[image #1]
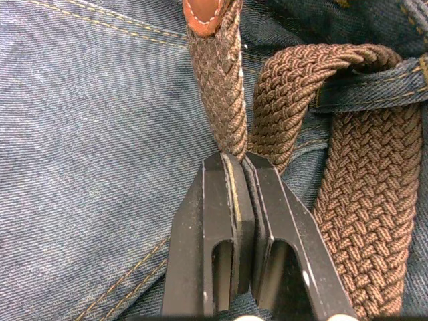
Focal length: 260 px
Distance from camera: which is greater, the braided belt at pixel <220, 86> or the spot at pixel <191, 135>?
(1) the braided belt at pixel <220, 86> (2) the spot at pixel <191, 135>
2
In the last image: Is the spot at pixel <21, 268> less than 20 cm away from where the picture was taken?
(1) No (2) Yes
2
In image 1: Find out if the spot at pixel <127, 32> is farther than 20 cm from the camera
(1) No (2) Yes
1
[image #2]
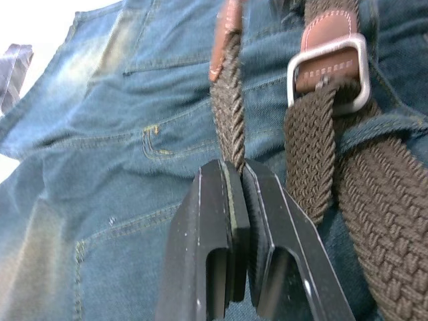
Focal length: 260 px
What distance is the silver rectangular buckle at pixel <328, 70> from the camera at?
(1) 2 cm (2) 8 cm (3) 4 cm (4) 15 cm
4
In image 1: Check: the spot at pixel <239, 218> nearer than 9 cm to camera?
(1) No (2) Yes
2
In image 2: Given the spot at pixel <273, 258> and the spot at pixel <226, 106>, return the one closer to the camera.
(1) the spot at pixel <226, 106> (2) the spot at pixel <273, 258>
2
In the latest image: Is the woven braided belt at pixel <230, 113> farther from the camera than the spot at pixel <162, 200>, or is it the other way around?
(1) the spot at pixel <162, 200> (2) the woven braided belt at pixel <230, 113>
1
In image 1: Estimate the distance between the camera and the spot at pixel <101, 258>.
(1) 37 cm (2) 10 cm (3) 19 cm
2
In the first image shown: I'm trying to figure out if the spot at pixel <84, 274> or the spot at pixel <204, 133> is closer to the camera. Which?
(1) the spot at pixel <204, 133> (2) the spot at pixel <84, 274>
2
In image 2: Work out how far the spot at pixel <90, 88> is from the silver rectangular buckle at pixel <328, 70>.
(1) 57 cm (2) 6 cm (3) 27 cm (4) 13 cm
3
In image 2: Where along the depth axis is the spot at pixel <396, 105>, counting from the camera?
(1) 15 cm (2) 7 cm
1
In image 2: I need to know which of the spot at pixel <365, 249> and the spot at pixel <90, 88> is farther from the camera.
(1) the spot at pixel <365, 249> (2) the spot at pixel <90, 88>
2
